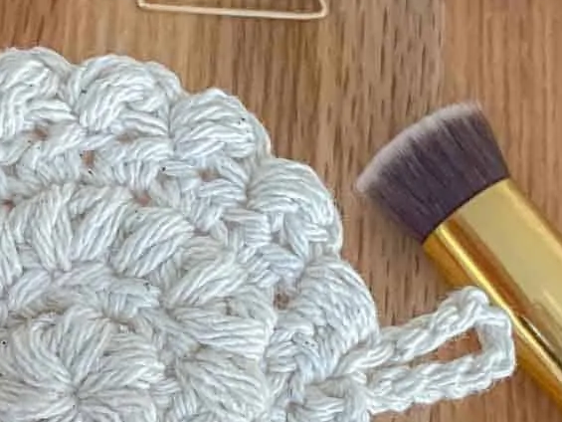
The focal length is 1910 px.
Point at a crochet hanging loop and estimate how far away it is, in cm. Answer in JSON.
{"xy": [423, 339], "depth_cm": 27.6}
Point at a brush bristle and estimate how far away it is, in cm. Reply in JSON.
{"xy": [434, 168], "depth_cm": 33.4}
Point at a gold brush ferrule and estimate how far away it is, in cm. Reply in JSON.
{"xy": [547, 306], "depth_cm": 32.2}
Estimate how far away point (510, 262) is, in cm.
32.5
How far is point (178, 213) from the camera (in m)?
0.28
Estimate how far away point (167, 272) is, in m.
0.28
